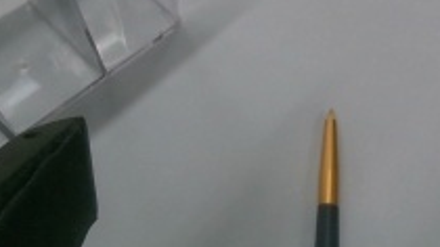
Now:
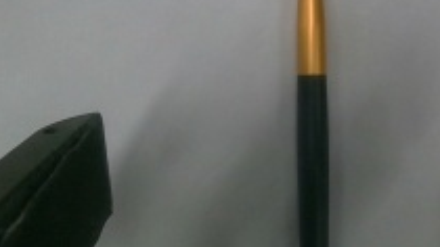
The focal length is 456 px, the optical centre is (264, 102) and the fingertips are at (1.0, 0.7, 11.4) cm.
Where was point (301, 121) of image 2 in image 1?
[319, 238]
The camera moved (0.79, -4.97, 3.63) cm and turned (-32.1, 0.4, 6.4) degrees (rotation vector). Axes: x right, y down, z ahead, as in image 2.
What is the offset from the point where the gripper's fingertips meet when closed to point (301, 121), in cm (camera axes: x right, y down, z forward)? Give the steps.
Same point in image 1: (319, 238)
Lens distortion: small
Without the rotation = (319, 238) rotated by (32.1, -0.4, -6.4) degrees = (316, -31)
Parallax in y = -31 − 121 = -152 px
Pixels from centre = -31 − 102 = -133 px
Depth = (focal length × move down − pixels from centre × move ahead) ÷ parallax = (456 × (-4.97) − (-133) × 3.63) ÷ (-152) = (-2266.32 − (-482.79)) ÷ (-152) = -1783.53 ÷ (-152) = 11.7 cm
Right of the camera = (x − centre x) × depth ÷ focal length = (301 − 264) × 11.7 ÷ 456 = 0.9 cm
Down from the camera = (y − centre y) × depth ÷ focal length = (121 − 102) × 11.7 ÷ 456 = 0.5 cm
Offset = (right, down, depth) − fingertips = (0.9, 0.5, 11.7) − (1.0, 0.7, 11.4) = (-0.1, -0.2, 0.3) cm
Is that point where the fingertips would close? maybe
